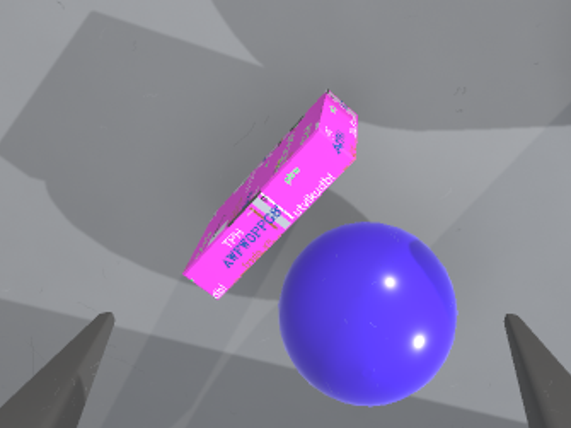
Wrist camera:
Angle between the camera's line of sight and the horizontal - 62 degrees
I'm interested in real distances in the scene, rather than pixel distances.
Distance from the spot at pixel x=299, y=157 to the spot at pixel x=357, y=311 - 5cm
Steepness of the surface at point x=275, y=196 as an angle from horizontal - 0 degrees
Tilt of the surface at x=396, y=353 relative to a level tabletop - 21 degrees
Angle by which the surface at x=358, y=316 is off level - 35 degrees
